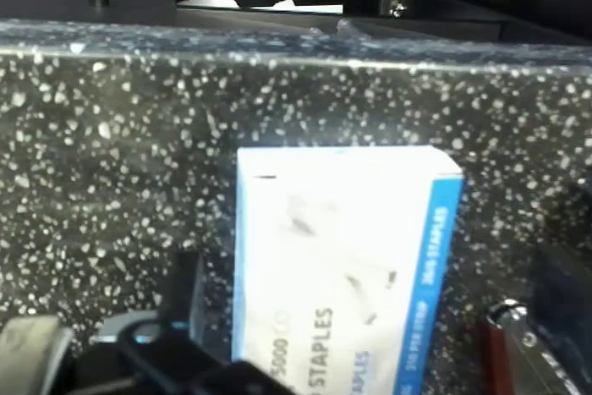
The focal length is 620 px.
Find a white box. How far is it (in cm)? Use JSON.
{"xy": [344, 207], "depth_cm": 15.8}
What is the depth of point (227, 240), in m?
0.179
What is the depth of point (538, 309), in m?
0.160
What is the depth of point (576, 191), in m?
0.184
